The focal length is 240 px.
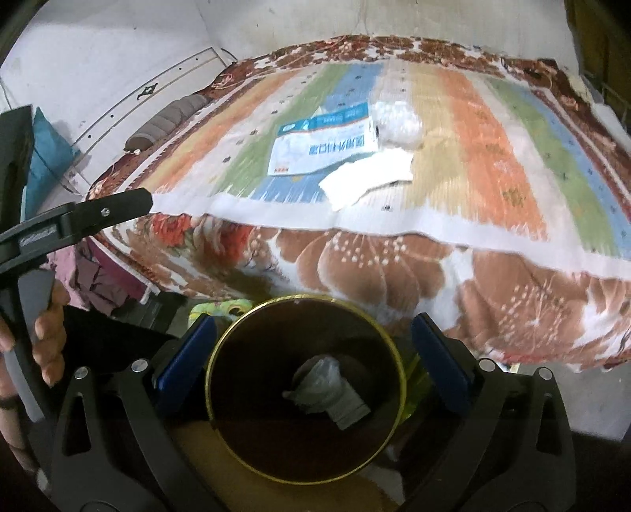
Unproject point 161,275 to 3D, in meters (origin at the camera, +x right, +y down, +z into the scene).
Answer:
(-0.502, 0.088, 0.689)

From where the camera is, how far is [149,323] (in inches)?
30.52

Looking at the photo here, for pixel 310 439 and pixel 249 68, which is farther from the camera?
pixel 249 68

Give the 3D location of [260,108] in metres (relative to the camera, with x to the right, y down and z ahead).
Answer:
(-0.156, -0.415, 0.621)

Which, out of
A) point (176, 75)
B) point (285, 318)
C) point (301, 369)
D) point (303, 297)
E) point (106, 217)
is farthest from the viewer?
point (176, 75)

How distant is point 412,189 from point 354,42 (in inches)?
44.43

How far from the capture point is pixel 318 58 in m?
0.873

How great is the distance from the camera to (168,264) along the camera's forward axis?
1.742 ft

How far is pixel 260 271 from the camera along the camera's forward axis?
327 millimetres

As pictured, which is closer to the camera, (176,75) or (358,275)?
(358,275)

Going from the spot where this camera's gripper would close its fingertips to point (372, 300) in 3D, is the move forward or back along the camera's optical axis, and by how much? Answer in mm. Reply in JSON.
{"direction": "forward", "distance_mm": 149}

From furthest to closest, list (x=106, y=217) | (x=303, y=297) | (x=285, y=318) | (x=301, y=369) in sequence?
(x=301, y=369), (x=285, y=318), (x=303, y=297), (x=106, y=217)

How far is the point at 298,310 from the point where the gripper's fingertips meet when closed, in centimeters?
20.9

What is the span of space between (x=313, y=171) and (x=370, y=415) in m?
0.443

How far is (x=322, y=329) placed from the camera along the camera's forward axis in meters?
0.390

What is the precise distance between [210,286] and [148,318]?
0.469 meters

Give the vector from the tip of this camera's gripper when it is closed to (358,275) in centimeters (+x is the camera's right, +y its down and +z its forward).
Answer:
(5.0, -0.6, 14.0)

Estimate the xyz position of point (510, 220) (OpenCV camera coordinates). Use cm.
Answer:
(25.4, -3.7, 23.5)

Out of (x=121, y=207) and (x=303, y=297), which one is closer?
(x=121, y=207)

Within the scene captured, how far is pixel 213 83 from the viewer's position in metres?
1.048

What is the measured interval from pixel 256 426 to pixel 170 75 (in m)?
1.535

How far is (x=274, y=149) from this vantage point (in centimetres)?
38.4

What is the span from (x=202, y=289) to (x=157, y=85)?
111.7 cm

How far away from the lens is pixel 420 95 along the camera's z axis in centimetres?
47.8

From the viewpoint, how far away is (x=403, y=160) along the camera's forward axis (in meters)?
0.308

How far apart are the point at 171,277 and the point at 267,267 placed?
52.0cm

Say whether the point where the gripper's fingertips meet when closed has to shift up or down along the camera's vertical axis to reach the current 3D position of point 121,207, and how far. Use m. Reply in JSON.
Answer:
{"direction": "up", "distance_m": 0.062}
